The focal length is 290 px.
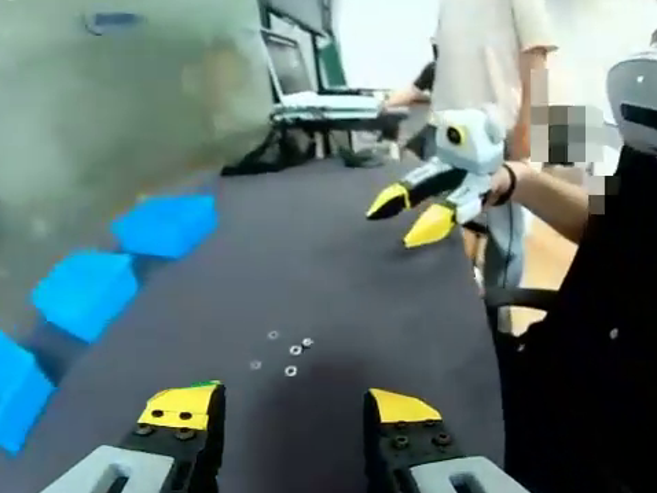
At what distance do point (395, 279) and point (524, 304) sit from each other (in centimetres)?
34.3

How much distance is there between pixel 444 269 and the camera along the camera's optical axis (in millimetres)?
328

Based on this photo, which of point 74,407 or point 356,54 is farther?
point 356,54

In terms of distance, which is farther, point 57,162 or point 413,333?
point 57,162

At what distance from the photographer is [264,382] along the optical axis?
0.715 ft

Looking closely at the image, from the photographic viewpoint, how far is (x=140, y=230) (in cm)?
38.5

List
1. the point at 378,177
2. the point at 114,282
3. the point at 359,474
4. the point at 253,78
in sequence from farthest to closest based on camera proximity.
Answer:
1. the point at 253,78
2. the point at 378,177
3. the point at 114,282
4. the point at 359,474

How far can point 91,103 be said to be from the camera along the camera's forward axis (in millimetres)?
425

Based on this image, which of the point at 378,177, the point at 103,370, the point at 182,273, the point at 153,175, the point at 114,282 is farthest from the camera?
the point at 153,175

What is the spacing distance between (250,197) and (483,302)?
1.524 ft

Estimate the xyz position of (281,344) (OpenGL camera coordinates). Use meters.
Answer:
(-0.042, -0.089, -0.253)

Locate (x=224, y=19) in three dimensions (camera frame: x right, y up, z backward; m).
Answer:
(-0.359, 0.877, -0.812)

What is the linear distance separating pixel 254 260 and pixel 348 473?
0.930 feet

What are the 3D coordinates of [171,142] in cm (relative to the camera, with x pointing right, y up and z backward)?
(-43.6, 30.6, -70.6)

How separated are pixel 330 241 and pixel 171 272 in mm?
229

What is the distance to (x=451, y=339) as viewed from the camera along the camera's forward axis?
9.48 inches

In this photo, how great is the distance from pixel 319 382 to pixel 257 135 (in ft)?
3.800

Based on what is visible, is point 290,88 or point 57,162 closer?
point 57,162

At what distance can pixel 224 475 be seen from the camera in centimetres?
14.6

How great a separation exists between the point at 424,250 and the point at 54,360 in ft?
1.636

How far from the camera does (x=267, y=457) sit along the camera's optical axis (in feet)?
0.527

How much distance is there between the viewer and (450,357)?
224 millimetres

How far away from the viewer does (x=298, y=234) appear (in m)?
0.424
